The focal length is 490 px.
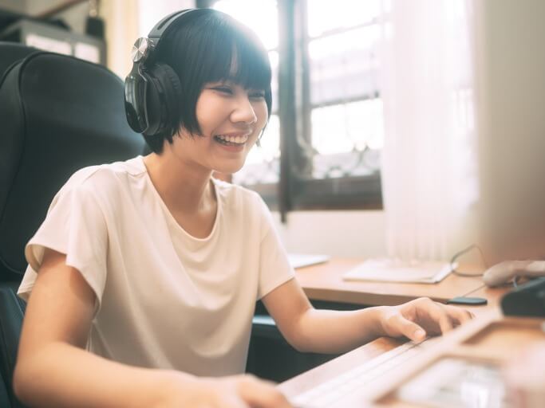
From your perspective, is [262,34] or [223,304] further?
[262,34]

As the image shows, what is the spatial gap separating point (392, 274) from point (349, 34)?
1.09m

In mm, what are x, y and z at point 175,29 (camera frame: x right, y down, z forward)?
(-155, -281, 808)

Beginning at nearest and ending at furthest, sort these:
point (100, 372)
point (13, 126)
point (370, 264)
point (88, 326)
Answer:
point (100, 372), point (88, 326), point (13, 126), point (370, 264)

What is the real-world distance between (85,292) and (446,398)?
0.51 meters

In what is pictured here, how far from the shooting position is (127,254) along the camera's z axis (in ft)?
2.57

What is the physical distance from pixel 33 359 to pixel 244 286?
1.36 feet

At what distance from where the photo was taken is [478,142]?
24 centimetres

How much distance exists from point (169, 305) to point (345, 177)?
1.14 metres

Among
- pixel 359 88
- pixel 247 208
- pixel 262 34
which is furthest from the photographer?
pixel 262 34

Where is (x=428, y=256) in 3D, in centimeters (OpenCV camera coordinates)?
(47, 16, 144)

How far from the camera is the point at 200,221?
919mm

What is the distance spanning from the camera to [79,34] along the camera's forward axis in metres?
2.70

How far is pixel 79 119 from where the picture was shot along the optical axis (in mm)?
912

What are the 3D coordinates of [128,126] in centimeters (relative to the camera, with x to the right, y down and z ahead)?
(-29, -16, 102)

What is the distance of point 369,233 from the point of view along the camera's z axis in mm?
1668

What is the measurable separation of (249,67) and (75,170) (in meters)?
0.36

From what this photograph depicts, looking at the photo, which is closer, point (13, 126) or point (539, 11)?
point (539, 11)

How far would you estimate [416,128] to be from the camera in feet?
4.71

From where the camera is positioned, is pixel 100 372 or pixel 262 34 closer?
pixel 100 372

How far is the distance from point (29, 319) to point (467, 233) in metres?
0.95

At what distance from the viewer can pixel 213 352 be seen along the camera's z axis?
0.85 m

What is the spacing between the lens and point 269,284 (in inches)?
36.4
